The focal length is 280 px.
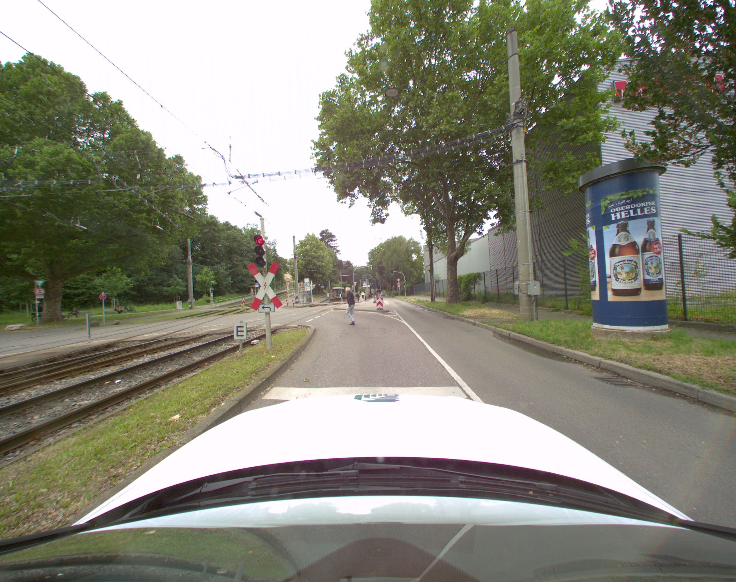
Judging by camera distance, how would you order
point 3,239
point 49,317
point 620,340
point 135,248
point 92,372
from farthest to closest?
point 135,248 > point 49,317 > point 3,239 > point 92,372 > point 620,340

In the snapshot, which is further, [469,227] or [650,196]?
[469,227]

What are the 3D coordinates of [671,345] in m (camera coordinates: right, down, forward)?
(5.99, 1.11, 5.52)

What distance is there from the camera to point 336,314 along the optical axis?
19.9 metres

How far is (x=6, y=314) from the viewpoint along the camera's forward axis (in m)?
32.8

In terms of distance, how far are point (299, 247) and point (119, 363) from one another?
2160 inches

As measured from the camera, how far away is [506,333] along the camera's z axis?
30.8 feet

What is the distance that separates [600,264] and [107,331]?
25830mm

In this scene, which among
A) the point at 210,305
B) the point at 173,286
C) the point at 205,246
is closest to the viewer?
the point at 210,305

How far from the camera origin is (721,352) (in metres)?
4.86

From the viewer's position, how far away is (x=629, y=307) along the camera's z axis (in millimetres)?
6454

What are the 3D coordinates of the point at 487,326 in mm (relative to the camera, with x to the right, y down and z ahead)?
(4600, 1475, 11086)

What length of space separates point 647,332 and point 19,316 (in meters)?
54.7

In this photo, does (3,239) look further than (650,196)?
Yes

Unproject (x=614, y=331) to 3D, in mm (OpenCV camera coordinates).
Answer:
(5827, 995, 6654)

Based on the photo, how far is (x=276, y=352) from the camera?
22.1 feet

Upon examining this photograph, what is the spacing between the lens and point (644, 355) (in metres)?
5.06

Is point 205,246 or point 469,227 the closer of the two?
point 469,227

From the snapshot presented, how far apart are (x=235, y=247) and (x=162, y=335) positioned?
58225 millimetres

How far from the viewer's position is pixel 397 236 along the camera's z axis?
247 feet

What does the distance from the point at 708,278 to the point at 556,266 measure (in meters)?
6.53

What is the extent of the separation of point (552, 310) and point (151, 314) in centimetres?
4122

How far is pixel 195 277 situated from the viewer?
5295cm
